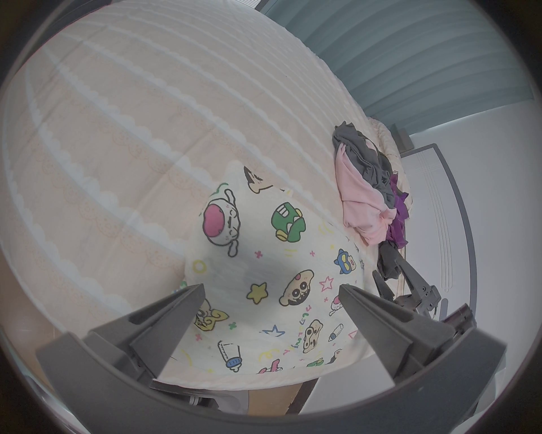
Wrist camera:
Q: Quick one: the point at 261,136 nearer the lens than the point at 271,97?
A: Yes.
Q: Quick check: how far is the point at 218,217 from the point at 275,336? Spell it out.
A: One hundred thirty-nine millimetres.
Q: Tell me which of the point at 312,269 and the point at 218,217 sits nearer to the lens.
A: The point at 218,217.
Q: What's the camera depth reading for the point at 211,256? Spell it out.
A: One hundred fourteen millimetres.
